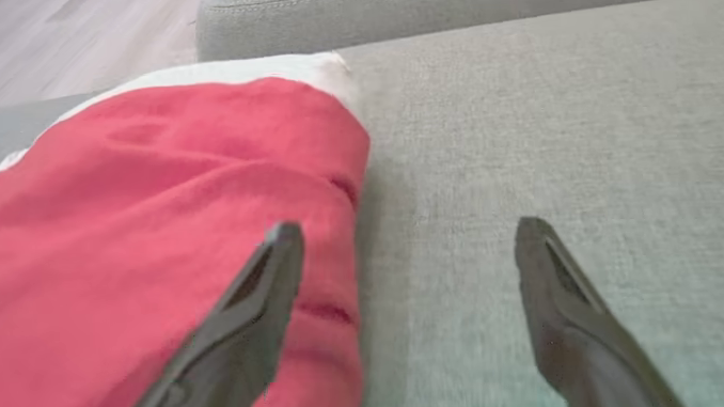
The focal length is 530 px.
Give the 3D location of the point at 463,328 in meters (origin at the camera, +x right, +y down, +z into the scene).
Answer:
(0.029, 0.035, 0.148)

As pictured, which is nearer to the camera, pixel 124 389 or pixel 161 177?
pixel 124 389

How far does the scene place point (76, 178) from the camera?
0.520ft

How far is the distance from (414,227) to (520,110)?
0.247 ft

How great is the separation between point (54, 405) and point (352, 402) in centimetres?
6.6

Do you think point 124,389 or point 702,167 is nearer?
point 124,389

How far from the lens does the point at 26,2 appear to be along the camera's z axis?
1834mm

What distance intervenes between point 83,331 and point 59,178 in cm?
5.5

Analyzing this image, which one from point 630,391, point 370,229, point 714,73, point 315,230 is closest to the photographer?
point 630,391

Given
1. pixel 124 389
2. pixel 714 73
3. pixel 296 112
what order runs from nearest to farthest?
1. pixel 124 389
2. pixel 296 112
3. pixel 714 73

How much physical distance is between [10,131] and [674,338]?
36.6cm

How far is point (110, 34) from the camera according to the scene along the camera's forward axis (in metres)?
1.432

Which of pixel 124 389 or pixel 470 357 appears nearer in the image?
pixel 124 389

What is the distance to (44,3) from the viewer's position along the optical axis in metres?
1.768

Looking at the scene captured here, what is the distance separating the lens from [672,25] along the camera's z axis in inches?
9.54

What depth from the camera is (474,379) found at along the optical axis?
137 millimetres

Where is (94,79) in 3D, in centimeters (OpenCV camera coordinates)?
(-62.3, -29.0, 126.3)

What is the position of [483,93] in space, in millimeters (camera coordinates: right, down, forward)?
(54, -49, 229)

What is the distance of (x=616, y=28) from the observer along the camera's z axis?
25.2 cm

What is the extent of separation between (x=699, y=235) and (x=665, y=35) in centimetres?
12.9

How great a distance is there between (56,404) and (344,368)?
6.3cm

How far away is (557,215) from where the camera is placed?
0.551 ft

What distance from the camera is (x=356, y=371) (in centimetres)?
13.1
